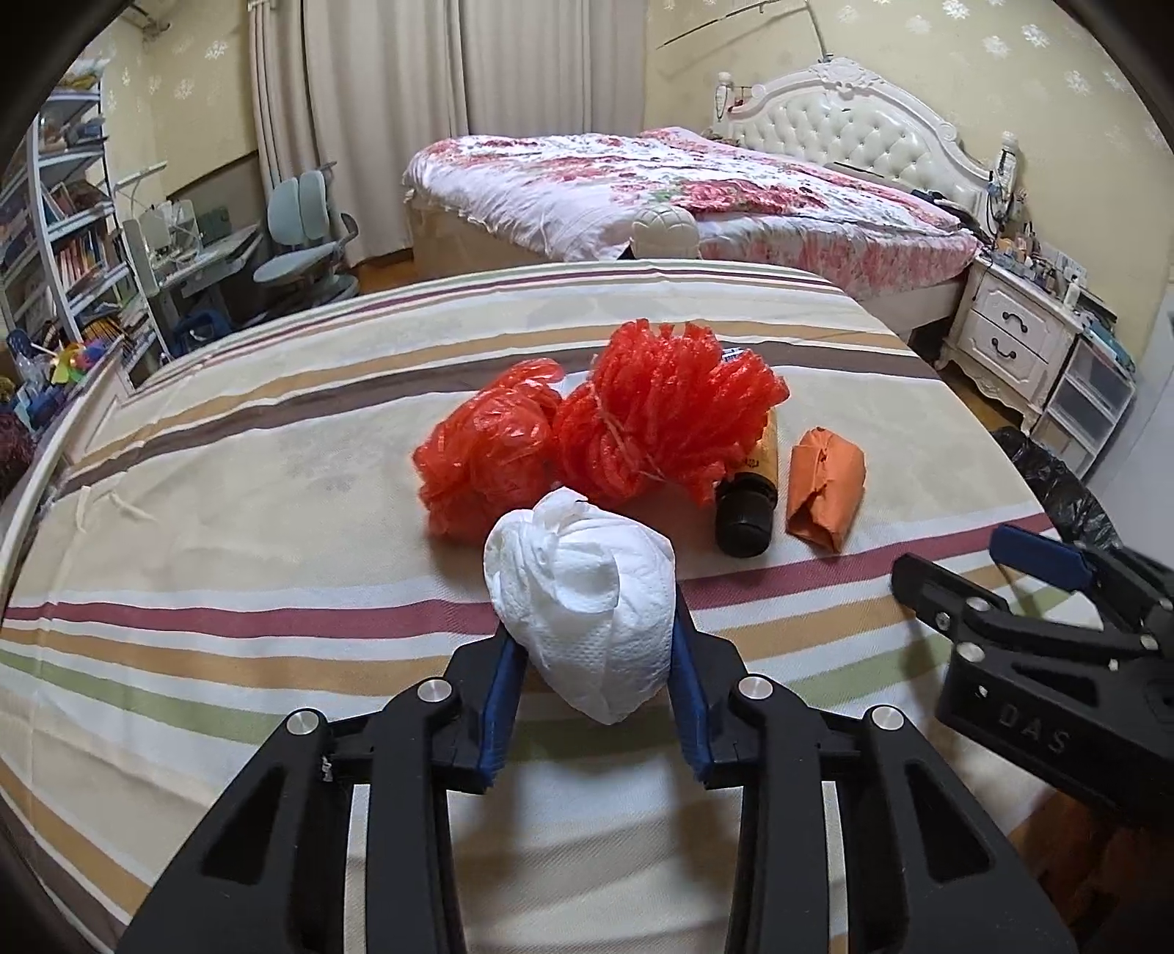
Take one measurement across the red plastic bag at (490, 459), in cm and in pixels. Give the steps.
Physical size ≈ 5.6 cm
Edge pixels: (424, 509), (558, 409)
Apparent size = sqrt((558 - 424)^2 + (509 - 409)^2) = 167 px
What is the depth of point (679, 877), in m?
0.081
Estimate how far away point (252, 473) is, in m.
0.186
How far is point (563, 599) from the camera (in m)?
0.092
